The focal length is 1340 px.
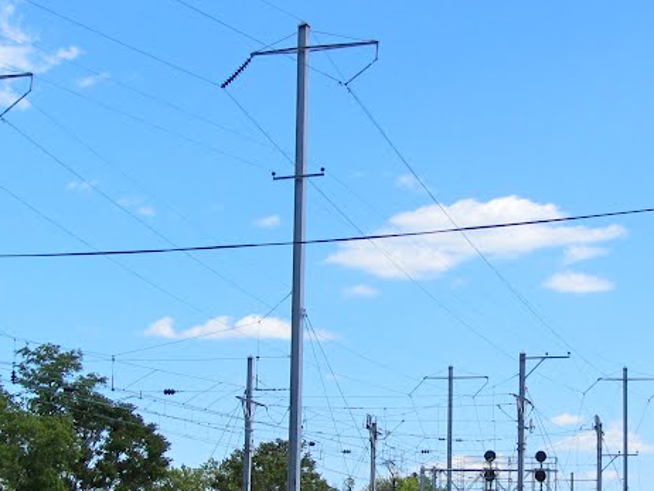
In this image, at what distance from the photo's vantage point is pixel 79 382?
7751 cm

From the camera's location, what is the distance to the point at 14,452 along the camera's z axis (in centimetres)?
6673

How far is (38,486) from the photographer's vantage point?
68.4m

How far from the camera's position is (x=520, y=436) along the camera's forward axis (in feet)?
217

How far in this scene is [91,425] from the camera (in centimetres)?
7710

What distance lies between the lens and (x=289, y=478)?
117 feet

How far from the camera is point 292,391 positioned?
3660 cm

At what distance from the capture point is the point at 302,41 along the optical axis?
39.8 meters

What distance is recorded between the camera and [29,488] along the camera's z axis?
68.5m

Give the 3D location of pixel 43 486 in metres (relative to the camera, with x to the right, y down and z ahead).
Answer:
(-14.13, 12.09, 68.26)
